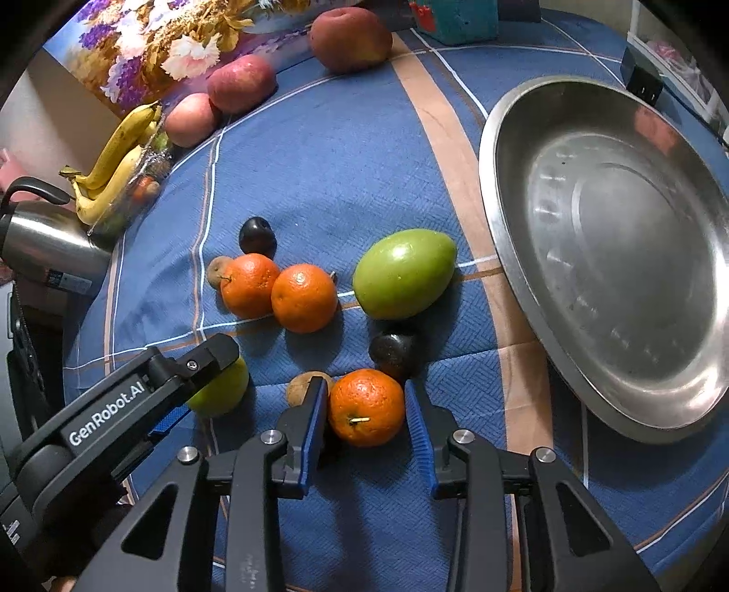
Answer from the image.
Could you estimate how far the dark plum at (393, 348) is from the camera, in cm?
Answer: ~13.0 centimetres.
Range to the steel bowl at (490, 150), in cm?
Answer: ~11.4 centimetres.
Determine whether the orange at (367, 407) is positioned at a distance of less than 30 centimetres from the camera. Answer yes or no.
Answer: Yes.
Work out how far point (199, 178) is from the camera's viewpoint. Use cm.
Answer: ~23.5 centimetres.
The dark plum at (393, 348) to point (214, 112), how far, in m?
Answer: ~0.335 metres.
